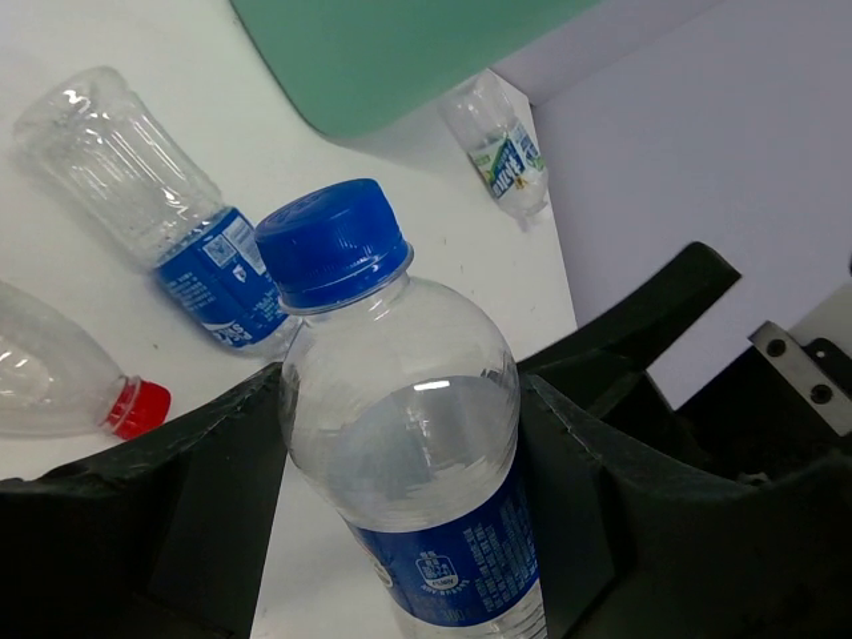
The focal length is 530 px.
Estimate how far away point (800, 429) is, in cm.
16.8
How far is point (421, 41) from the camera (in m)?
0.36
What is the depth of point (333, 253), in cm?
10.2
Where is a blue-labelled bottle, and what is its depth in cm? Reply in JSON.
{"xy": [401, 400], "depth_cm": 10.7}
